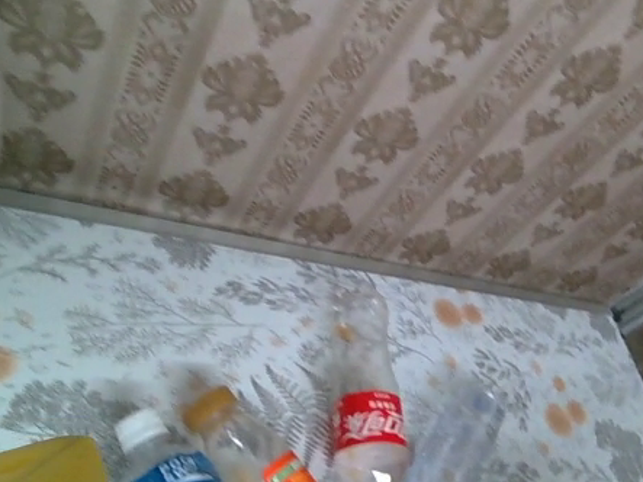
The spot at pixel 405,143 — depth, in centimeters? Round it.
54 centimeters
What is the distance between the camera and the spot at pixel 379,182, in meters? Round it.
0.59 meters
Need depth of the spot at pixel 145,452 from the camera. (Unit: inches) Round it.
15 inches
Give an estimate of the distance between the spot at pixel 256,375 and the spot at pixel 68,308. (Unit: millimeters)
161 millimeters
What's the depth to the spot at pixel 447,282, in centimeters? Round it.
70 centimeters
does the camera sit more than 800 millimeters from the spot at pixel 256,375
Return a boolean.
false
